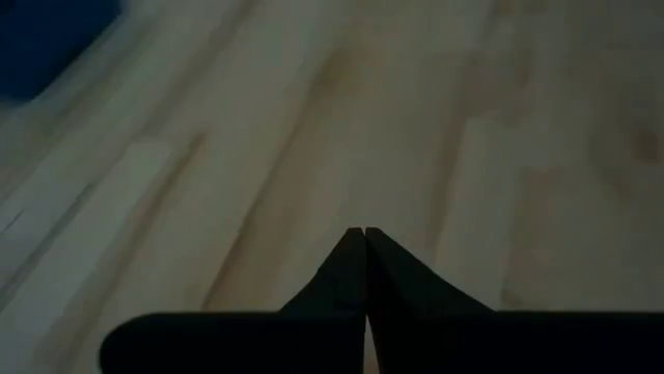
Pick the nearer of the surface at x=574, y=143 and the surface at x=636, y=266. The surface at x=636, y=266
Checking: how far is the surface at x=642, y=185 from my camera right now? 241mm
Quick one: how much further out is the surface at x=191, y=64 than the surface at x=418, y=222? 99mm
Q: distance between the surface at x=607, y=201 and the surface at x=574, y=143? 50mm
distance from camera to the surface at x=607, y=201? 237mm
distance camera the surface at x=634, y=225 227mm
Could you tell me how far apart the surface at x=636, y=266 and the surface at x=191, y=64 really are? 403mm
